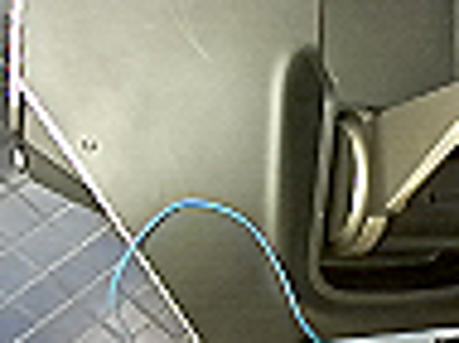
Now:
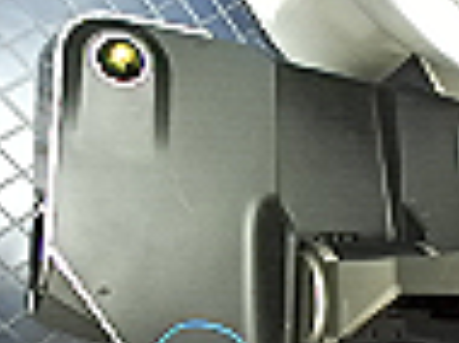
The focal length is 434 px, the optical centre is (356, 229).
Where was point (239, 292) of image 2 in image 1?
[260, 167]
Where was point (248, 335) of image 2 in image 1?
[268, 224]
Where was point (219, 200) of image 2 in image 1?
[241, 45]
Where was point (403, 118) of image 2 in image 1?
out of view
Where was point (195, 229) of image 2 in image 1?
[208, 80]
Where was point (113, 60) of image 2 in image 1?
out of view
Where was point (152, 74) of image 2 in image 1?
out of view
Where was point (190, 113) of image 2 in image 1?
out of view
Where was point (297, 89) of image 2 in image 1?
out of view
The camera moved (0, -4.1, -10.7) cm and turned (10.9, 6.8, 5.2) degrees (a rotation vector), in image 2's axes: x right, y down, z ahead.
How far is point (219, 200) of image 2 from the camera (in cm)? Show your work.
In image 1: (241, 45)
Lens distortion: small
Without the rotation = (241, 45) rotated by (-10.9, -6.8, -5.2) degrees = (180, 144)
Shift in y = 144 - 200 = -56 px
Pixels from centre = 144 - 229 = -85 px
Depth = (focal length * move down - pixels from centre * move ahead) / shift = (434 * (-4.1) - (-85) * (-10.7)) / (-56) = (-1779.4 - 909.5) / (-56) = -2688.9 / (-56) = 48.0 cm
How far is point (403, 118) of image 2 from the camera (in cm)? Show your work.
In image 1: out of view, so can't triangulate
Depth: about 63.5 cm
